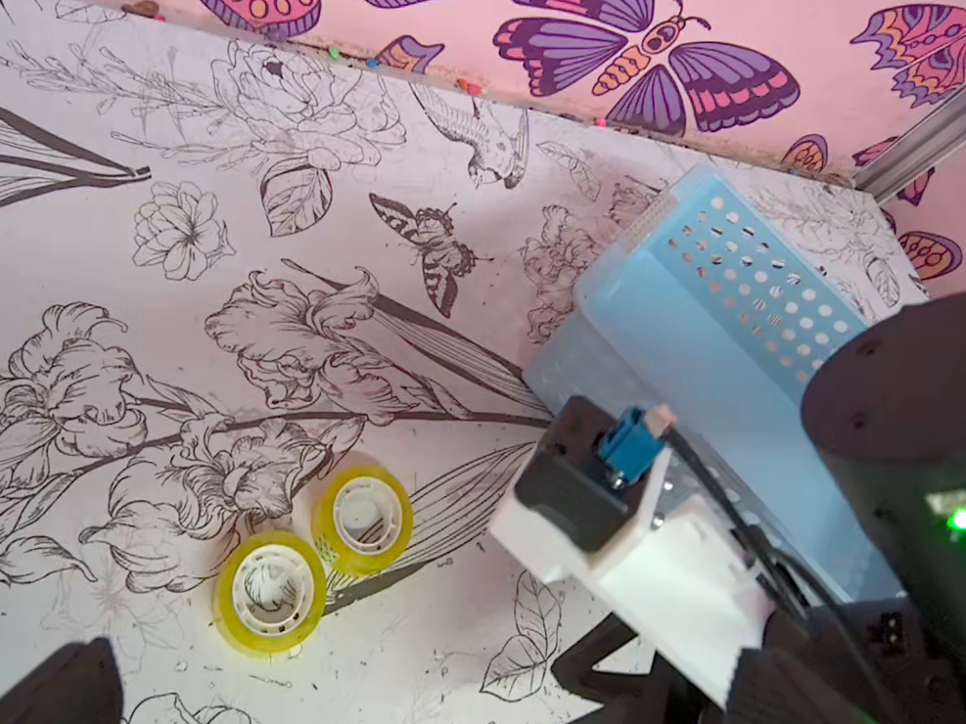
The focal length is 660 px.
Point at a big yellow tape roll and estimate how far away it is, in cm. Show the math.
Location: (364, 512)
Endpoints: (314, 520), (412, 520)
Size in the image = 412 - 314 = 98 px
True size ~ 4.8 cm
Depth = focal length * true size / size in the image = 660 * 4.8 / 98 = 32.3 cm
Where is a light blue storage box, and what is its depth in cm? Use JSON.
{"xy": [710, 320], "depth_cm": 49.3}
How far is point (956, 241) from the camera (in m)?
0.69
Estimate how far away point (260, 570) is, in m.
0.31
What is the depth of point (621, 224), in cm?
54.0
